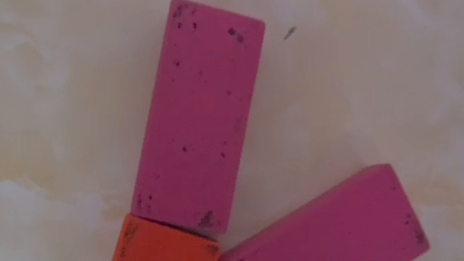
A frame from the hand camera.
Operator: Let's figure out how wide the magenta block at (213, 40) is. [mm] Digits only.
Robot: 28
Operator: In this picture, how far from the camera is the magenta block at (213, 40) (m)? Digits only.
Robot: 0.129
